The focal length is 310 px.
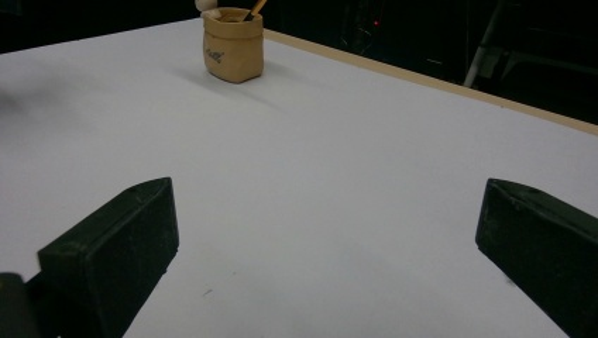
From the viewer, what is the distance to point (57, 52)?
46.6 cm

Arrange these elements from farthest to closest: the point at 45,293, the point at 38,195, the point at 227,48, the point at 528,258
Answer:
the point at 227,48 → the point at 38,195 → the point at 528,258 → the point at 45,293

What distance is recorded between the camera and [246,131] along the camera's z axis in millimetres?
318

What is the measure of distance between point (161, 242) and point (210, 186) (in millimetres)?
180

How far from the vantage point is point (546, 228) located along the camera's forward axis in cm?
6.9

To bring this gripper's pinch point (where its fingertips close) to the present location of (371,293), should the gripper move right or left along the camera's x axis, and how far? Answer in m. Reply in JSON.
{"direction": "right", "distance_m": 0.035}

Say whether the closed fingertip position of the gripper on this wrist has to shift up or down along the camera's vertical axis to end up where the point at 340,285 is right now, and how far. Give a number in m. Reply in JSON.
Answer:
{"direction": "down", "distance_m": 0.065}

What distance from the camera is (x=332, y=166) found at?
0.278 m

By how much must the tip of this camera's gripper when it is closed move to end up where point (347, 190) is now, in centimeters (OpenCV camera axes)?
(3.2, 1.2, 14.2)

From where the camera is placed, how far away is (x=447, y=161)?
290 mm

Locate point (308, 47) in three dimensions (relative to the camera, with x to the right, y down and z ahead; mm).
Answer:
(19, -235, 592)

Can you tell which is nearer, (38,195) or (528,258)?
(528,258)

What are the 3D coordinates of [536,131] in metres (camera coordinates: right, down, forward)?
(0.266, -0.041, 0.339)

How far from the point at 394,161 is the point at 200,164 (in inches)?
6.98

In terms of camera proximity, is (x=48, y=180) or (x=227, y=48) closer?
(x=48, y=180)

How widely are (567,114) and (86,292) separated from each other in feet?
3.930

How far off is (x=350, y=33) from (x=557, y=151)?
1710 millimetres

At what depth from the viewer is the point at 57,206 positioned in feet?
0.748

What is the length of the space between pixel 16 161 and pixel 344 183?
0.286m

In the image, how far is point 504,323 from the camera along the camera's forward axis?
17.4 centimetres

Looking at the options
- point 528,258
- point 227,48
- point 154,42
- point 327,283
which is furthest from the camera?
point 154,42

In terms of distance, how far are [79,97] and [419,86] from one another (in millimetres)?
431

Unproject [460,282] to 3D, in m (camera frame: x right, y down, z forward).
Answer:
(0.102, 0.072, 0.192)

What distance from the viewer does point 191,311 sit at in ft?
0.563

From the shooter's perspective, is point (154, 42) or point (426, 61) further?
point (426, 61)

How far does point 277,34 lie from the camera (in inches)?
25.67

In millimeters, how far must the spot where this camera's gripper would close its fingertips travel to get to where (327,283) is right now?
100
